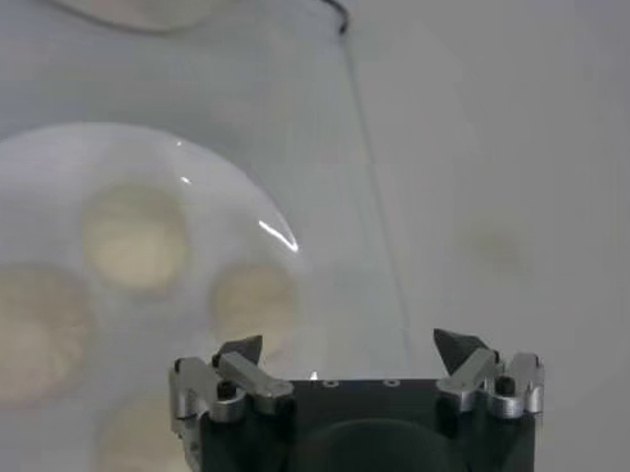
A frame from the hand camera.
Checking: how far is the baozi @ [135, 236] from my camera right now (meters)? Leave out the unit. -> 0.33
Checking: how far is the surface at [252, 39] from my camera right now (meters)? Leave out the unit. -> 0.49
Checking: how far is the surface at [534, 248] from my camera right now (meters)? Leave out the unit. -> 0.43
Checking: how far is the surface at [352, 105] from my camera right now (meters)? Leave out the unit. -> 0.58
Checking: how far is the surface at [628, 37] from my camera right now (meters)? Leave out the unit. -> 0.37
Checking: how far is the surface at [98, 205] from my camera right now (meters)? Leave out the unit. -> 0.32
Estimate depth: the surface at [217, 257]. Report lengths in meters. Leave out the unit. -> 0.38
